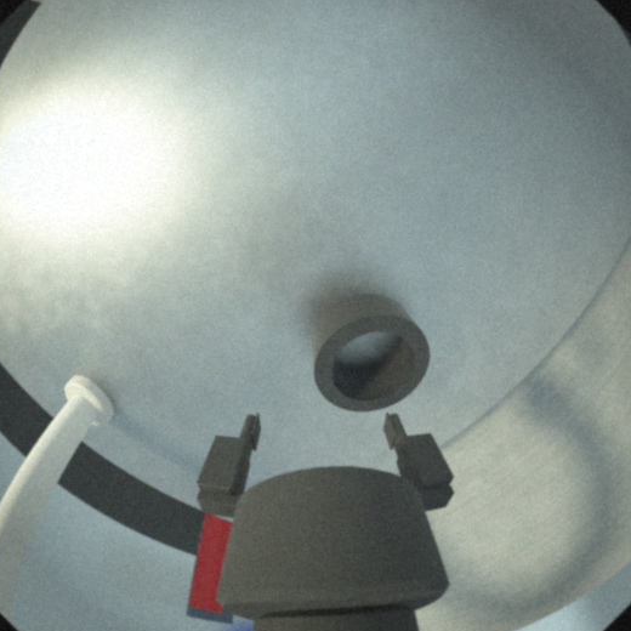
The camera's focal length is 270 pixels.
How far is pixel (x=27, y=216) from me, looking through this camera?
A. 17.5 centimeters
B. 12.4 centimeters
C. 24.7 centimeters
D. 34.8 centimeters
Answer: A
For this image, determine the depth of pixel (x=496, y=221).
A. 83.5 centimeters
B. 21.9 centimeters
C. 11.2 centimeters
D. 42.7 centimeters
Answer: B
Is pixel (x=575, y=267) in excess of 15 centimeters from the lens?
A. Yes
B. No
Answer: A
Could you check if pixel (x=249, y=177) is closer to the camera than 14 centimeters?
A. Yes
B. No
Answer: B
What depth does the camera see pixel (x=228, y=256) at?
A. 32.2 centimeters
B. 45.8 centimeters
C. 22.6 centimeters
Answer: C
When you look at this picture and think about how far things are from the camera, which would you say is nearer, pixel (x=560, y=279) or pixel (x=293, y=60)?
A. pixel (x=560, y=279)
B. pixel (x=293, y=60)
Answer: B
